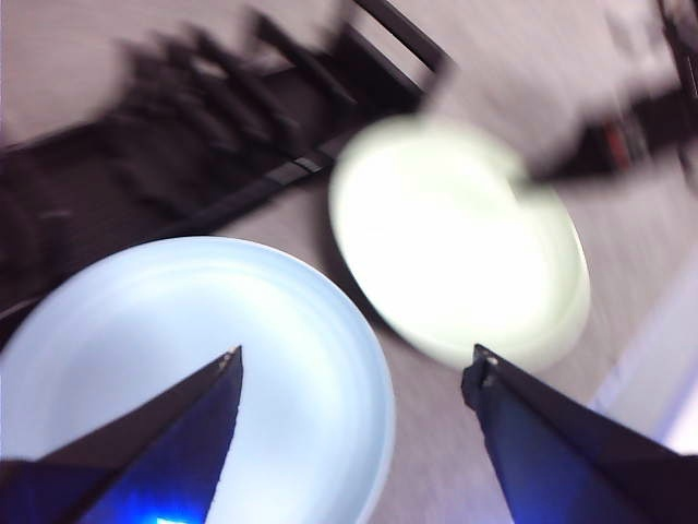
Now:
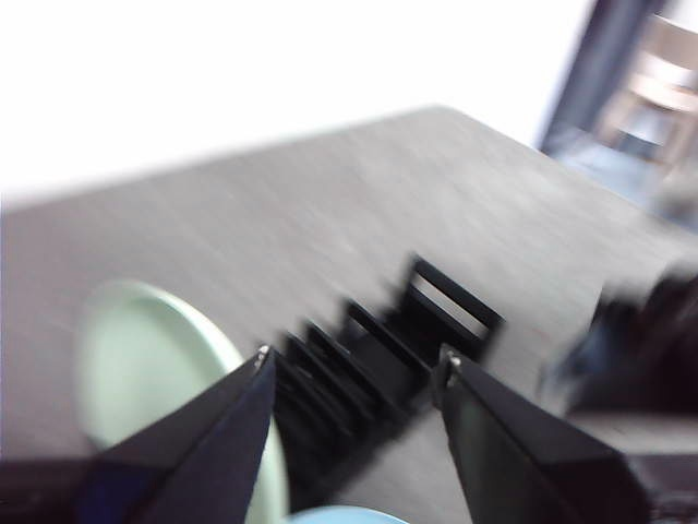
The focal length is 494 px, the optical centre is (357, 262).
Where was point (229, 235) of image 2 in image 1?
out of view
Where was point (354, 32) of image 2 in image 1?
out of view
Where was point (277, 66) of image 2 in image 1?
out of view
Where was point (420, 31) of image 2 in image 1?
out of view
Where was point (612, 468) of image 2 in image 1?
on the gripper
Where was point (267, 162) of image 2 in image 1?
out of view
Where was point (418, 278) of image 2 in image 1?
[352, 4]
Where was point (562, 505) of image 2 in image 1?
on the gripper
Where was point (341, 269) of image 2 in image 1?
out of view
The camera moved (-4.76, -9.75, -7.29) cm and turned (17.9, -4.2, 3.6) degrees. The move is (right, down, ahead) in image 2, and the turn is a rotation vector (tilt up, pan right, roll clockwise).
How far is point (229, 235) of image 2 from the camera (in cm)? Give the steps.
Same point in image 1: out of view, so can't triangulate
Estimated depth ~ 64.4 cm
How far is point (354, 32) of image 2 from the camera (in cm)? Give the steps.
Same point in image 1: out of view, so can't triangulate
Estimated depth ~ 83.4 cm
